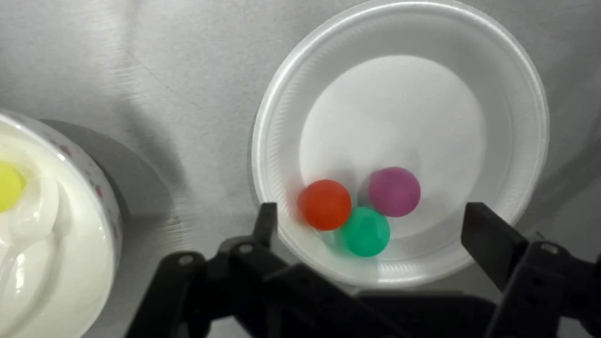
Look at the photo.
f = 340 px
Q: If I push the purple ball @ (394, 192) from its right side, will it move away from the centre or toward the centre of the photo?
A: Toward the centre.
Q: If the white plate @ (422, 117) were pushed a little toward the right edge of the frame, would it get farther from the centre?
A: Yes.
